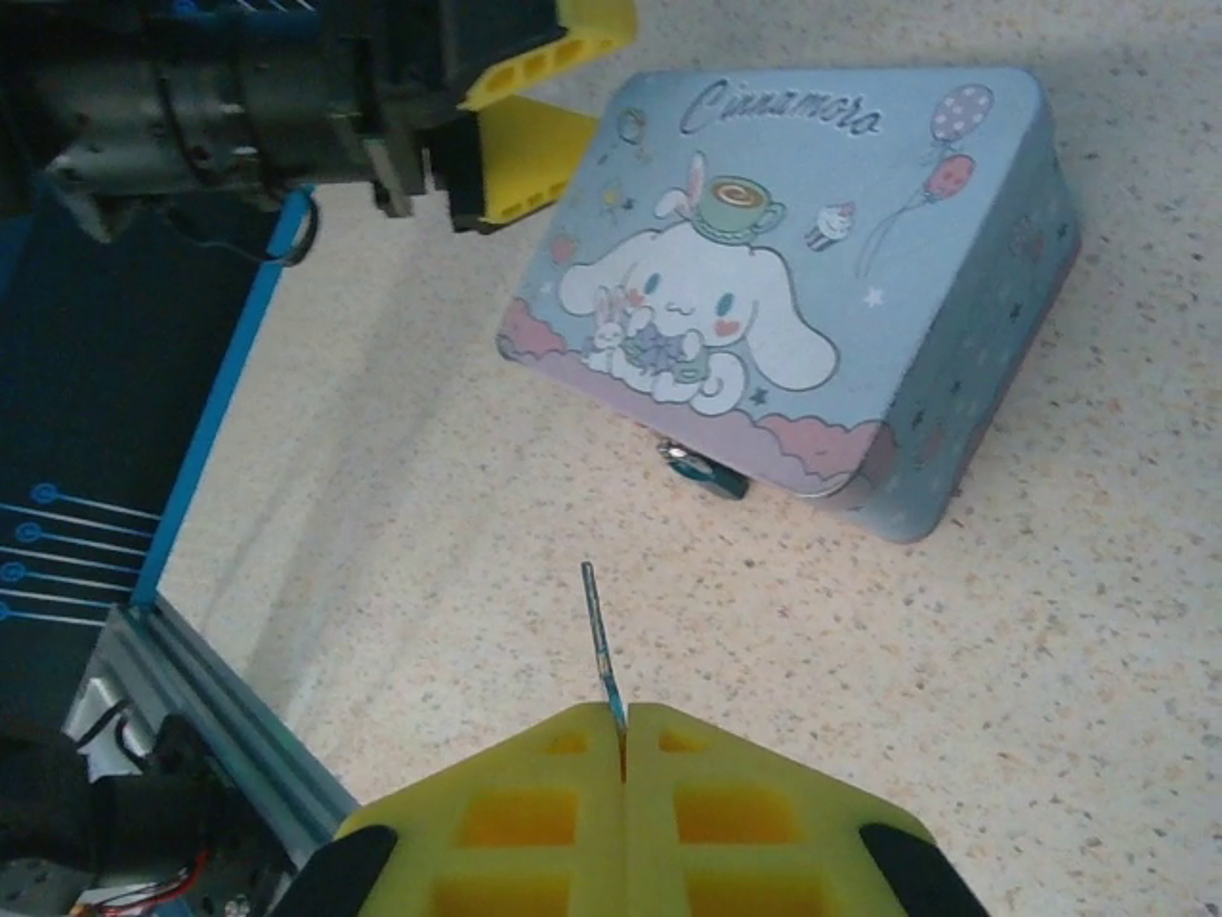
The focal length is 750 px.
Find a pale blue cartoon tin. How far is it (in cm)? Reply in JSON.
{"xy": [799, 268], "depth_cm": 22.4}
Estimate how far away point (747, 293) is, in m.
0.234
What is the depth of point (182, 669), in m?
0.577
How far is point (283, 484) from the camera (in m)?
0.557
